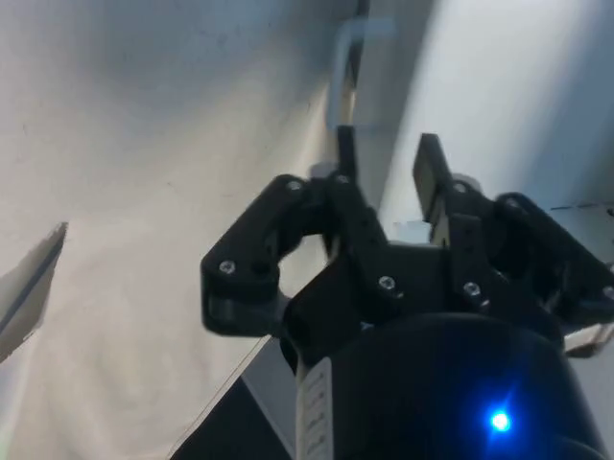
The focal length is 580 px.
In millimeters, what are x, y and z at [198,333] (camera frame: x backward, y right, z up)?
(-781, -148, -124)

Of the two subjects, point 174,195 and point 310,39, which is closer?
point 310,39

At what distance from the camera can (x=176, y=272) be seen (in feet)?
2.207

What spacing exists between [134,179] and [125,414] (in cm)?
40.9

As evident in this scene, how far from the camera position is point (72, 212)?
1.746 ft

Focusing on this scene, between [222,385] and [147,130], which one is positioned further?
[222,385]

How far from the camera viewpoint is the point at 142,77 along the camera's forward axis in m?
0.480

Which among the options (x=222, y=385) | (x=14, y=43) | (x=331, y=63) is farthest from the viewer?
(x=222, y=385)

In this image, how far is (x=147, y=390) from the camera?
0.806m

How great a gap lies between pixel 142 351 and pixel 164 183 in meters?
0.268

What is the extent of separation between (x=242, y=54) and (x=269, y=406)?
4.289 ft

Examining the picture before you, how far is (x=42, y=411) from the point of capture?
0.702 meters

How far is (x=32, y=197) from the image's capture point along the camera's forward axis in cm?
50.0

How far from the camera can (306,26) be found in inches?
20.95

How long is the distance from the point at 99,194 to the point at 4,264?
0.105m

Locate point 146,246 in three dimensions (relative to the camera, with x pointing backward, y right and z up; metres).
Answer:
(-0.616, -0.171, -0.007)

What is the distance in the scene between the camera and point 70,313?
618 mm

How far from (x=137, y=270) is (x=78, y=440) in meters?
0.306

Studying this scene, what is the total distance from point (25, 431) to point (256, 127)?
18.27 inches

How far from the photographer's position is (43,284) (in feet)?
1.827

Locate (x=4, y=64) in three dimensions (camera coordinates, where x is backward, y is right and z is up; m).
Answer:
(-0.414, -0.215, 0.124)

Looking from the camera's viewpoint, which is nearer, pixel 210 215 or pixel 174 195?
pixel 174 195

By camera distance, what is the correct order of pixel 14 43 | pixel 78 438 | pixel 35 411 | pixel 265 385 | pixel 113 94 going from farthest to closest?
pixel 265 385
pixel 78 438
pixel 35 411
pixel 113 94
pixel 14 43
